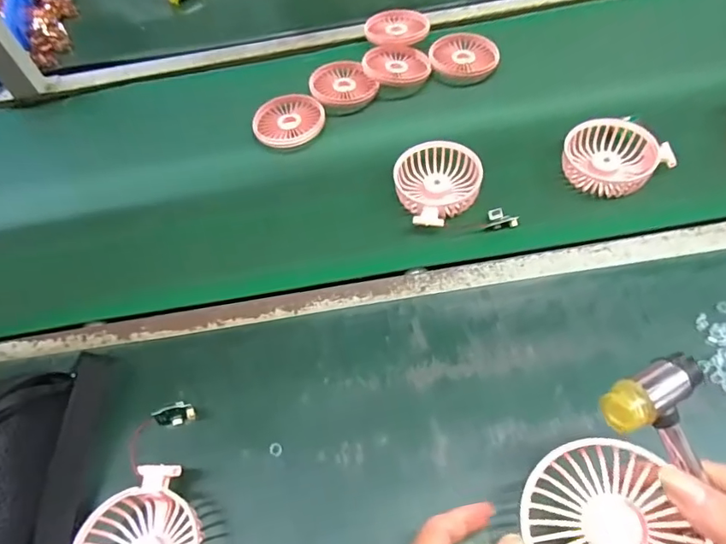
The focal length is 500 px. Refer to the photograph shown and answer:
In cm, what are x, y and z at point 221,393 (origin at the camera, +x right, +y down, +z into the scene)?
(-12.1, 10.4, 42.4)

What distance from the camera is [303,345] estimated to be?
1.455 ft

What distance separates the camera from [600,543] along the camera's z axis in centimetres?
27.5

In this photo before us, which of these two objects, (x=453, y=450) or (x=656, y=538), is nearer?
(x=656, y=538)

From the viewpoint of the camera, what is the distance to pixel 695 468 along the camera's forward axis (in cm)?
26.0

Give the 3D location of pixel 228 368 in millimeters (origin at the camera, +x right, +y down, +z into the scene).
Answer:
(-118, 85, 438)

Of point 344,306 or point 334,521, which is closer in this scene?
point 334,521

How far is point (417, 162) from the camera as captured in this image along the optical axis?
0.534 metres

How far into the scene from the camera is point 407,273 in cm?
48.2

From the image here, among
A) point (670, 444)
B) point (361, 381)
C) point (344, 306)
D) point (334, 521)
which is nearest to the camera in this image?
point (670, 444)

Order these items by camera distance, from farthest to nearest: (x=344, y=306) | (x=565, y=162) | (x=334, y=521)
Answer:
(x=565, y=162) > (x=344, y=306) > (x=334, y=521)

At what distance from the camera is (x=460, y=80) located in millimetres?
643

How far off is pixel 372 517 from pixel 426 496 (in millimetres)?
42

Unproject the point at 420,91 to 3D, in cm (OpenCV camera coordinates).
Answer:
(7.3, -22.9, 64.0)

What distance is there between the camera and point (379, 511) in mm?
364

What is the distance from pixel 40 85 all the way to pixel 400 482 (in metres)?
0.719

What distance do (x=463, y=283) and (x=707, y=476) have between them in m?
0.242

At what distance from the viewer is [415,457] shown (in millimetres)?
382

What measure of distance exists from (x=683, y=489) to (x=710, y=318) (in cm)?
23.4

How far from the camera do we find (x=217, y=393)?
1.390 ft

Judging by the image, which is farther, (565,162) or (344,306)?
(565,162)

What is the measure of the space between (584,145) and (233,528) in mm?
493

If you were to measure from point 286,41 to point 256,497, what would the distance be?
586 mm
